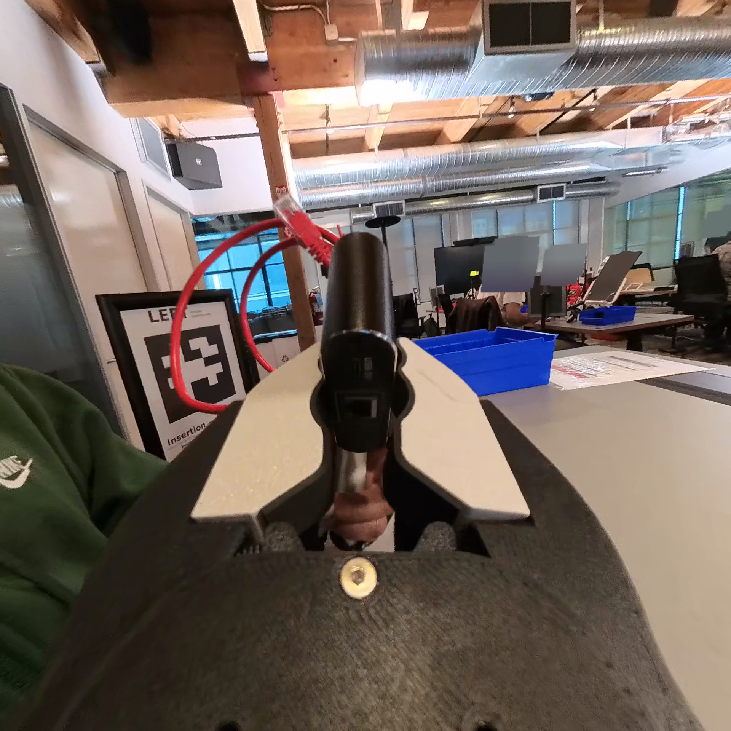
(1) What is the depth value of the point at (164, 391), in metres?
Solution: Approximately 0.520 m.
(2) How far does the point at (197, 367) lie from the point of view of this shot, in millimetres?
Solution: Somewhere near 578 mm.
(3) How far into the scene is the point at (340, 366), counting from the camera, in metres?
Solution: Its depth is about 0.098 m.
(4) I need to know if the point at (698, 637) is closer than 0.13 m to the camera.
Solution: no
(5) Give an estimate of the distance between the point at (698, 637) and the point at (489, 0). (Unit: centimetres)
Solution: I get 322.1 cm.
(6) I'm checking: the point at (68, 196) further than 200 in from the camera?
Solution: no
